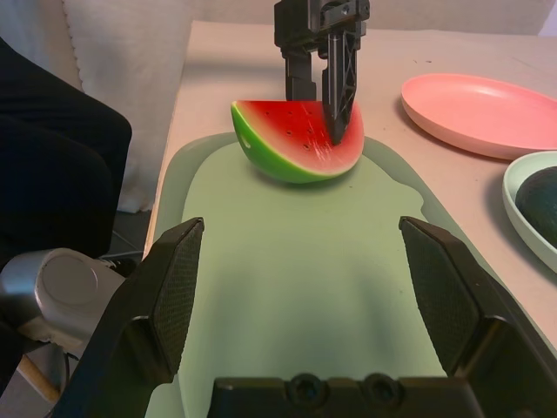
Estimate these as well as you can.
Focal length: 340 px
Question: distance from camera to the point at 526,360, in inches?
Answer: 2.7 in

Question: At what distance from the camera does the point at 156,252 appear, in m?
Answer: 0.100 m

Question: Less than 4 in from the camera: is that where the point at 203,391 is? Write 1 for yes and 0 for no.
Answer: 0

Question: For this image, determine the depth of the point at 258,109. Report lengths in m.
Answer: 0.240 m

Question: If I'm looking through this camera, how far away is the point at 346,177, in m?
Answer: 0.297 m

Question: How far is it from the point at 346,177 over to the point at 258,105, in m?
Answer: 0.103 m

